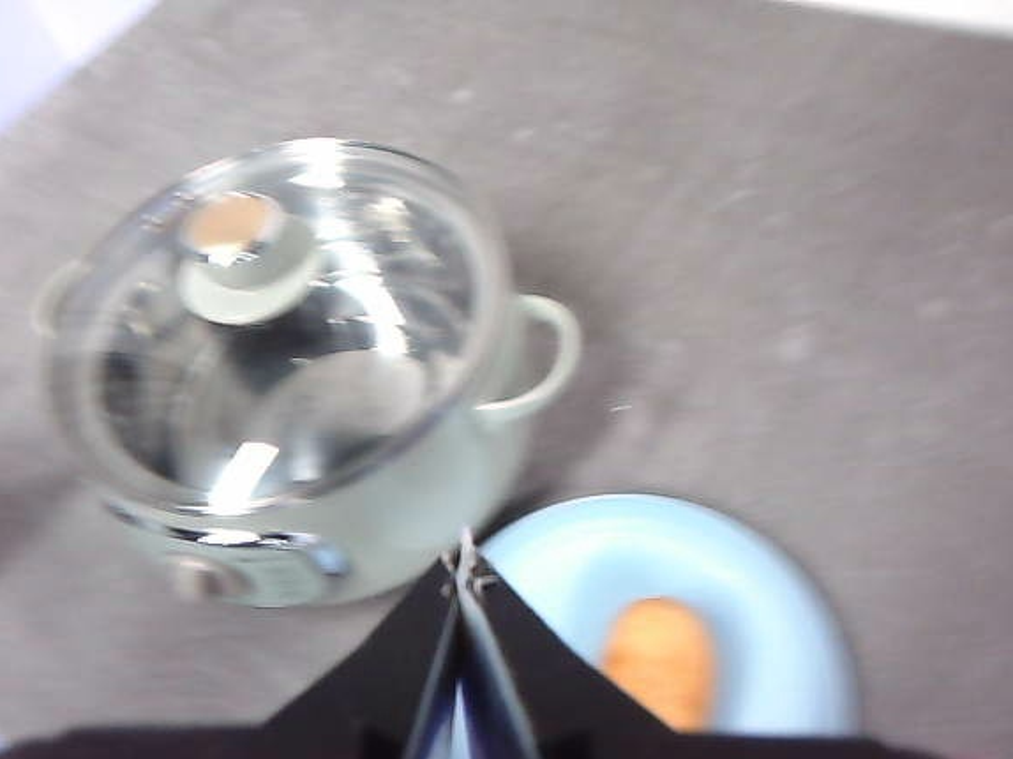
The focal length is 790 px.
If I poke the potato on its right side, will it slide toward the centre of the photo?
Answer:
Yes
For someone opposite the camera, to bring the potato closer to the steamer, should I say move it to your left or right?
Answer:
Right
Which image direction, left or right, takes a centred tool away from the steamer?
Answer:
Right
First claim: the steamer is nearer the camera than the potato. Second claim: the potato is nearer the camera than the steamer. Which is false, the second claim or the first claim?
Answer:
The first claim
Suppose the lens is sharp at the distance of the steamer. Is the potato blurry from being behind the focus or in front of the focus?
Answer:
In front of the focus
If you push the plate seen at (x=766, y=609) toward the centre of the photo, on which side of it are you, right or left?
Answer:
Right
